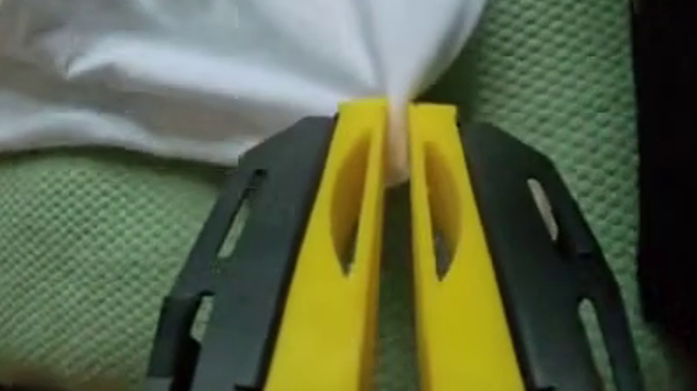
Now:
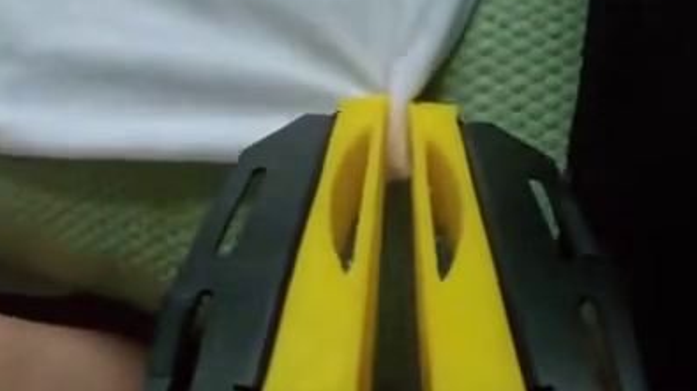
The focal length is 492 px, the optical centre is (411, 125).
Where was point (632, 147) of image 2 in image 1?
[695, 276]
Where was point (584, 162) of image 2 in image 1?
[653, 283]
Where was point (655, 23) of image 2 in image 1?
out of view
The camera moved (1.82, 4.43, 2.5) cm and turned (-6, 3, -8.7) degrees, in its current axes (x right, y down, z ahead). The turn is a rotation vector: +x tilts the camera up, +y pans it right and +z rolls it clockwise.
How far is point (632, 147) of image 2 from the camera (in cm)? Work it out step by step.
Same point in image 1: (695, 276)
Lens distortion: too large to triangulate
Estimated depth ≈ 13.8 cm
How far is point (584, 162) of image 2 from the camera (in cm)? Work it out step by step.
Same point in image 1: (653, 283)
Lens distortion: too large to triangulate
Estimated depth ≈ 16.3 cm
